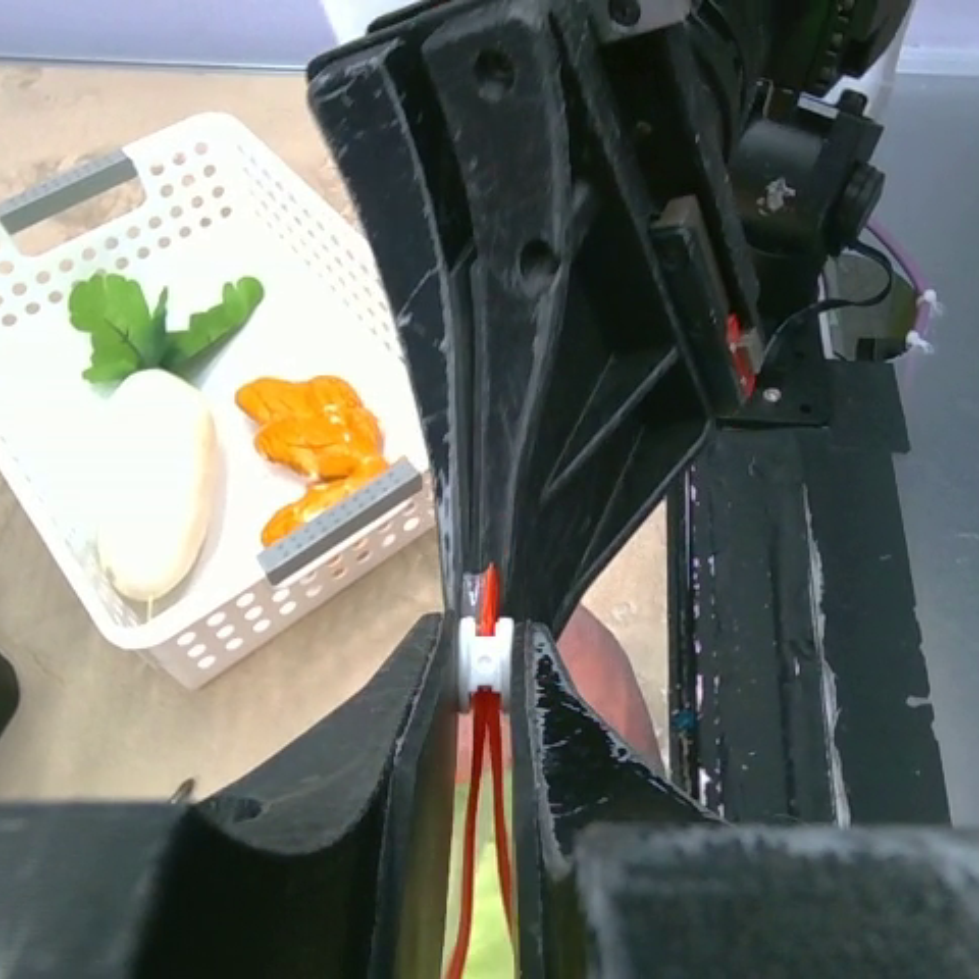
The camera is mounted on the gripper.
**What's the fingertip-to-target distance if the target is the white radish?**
34.0cm

